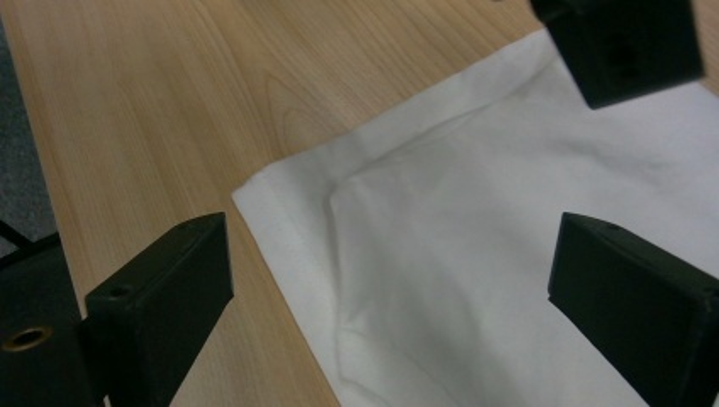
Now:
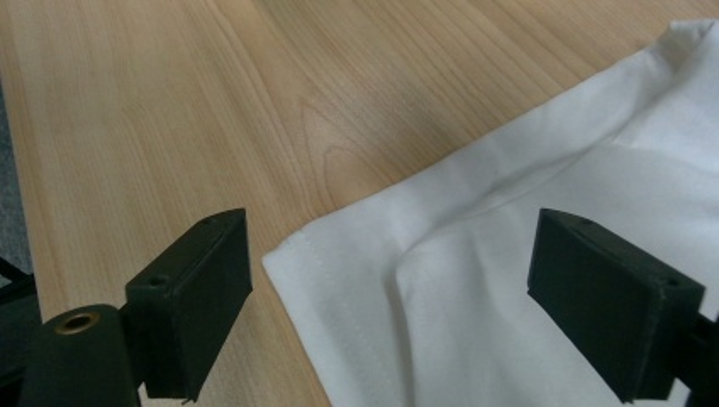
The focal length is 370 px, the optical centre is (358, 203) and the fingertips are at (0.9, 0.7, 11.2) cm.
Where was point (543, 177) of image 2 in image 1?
[455, 126]
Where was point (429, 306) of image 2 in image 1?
[356, 220]
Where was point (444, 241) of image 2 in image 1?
[371, 173]
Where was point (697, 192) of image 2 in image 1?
[564, 136]
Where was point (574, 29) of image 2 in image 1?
[495, 8]
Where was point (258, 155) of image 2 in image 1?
[230, 117]
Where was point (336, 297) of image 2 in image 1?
[287, 219]
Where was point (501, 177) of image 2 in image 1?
[422, 127]
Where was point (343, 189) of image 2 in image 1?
[297, 140]
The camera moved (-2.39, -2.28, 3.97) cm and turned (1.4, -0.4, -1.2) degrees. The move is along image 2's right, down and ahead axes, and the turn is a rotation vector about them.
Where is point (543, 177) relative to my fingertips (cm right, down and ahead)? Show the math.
Same point in image 1: (455, 126)
Lens distortion: small
With the camera's turn undone = (455, 126) rotated by (-1.4, 0.4, 1.2) degrees = (459, 137)
Disparity in x = 459 - 543 = -84 px
Pixels from centre = 459 - 358 = 101 px
Depth = (focal length * move right - pixels from centre * move ahead) / disparity = (370 * (-2.39) - 101 * 3.97) / (-84) = (-884.3 - 400.97) / (-84) = -1285.27 / (-84) = 15.3 cm
Right of the camera = (x - centre x) * depth / focal length = (543 - 358) * 15.3 / 370 = 7.7 cm
Down from the camera = (y - centre y) * depth / focal length = (177 - 203) * 15.3 / 370 = -1.1 cm
From the fingertips = (right, down, depth) - fingertips = (7.7, -1.1, 15.3) - (0.9, 0.7, 11.2) = (6.8, -1.8, 4.1) cm
Would the fingertips close on that exact spot? no
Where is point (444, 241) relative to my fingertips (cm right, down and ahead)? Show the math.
Same point in image 1: (371, 173)
Lens distortion: small
With the camera's turn undone = (371, 173) rotated by (-1.4, 0.4, 1.2) degrees = (374, 182)
Disparity in x = 374 - 444 = -70 px
Pixels from centre = 374 - 358 = 16 px
Depth = (focal length * move right - pixels from centre * move ahead) / disparity = (370 * (-2.39) - 16 * 3.97) / (-70) = (-884.3 - 63.52) / (-70) = -947.82 / (-70) = 13.5 cm
Right of the camera = (x - centre x) * depth / focal length = (444 - 358) * 13.5 / 370 = 3.1 cm
Down from the camera = (y - centre y) * depth / focal length = (241 - 203) * 13.5 / 370 = 1.4 cm
From the fingertips = (right, down, depth) - fingertips = (3.1, 1.4, 13.5) - (0.9, 0.7, 11.2) = (2.2, 0.7, 2.3) cm
Would the fingertips close on that exact spot? no
